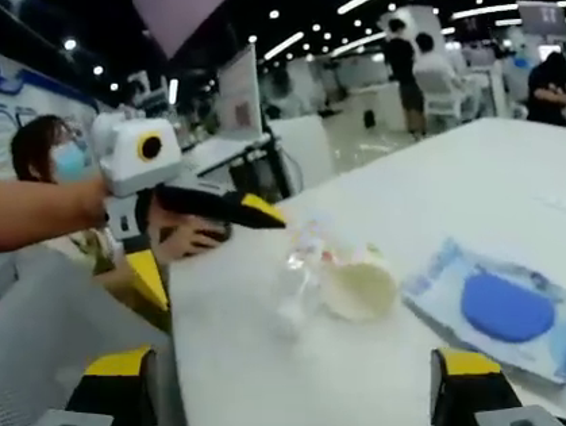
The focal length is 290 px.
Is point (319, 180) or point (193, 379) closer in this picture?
point (193, 379)

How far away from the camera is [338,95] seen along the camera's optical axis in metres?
4.875

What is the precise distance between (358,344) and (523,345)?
6.27 inches

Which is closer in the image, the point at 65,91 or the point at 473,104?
the point at 473,104

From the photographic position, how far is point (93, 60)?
3165mm

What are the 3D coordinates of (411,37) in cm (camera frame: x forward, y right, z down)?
(268.7, 148.9, -210.4)

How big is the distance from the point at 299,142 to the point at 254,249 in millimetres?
1643

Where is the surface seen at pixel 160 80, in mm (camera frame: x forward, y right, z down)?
(4227, -2100, -2286)

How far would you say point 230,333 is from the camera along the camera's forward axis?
1.033ft

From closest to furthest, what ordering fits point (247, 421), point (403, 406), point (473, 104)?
point (403, 406) < point (247, 421) < point (473, 104)

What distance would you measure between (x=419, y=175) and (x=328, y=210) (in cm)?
22.1

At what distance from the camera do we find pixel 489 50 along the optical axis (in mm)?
2257

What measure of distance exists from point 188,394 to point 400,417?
0.673 ft

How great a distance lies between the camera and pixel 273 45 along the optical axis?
14.985 ft

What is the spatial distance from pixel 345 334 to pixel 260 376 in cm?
9.4

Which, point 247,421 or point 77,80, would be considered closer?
point 247,421

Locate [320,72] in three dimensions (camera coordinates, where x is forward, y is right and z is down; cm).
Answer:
(474.7, 66.9, -256.0)

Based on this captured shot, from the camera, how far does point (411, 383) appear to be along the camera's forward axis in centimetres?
18.8

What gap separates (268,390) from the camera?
0.228 metres

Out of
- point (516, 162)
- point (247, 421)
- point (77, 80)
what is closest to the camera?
point (247, 421)

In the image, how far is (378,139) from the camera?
4.073 metres

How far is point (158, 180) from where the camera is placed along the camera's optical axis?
0.869 feet

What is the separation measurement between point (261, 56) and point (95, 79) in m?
2.968
